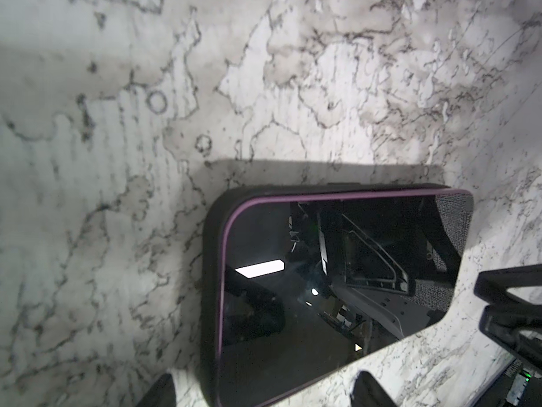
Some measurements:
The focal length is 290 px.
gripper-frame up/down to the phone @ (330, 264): Up: 25mm.
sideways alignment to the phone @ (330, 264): Right: 27mm.
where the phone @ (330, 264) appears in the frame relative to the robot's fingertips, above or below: Above.
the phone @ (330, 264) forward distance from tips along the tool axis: 30mm.
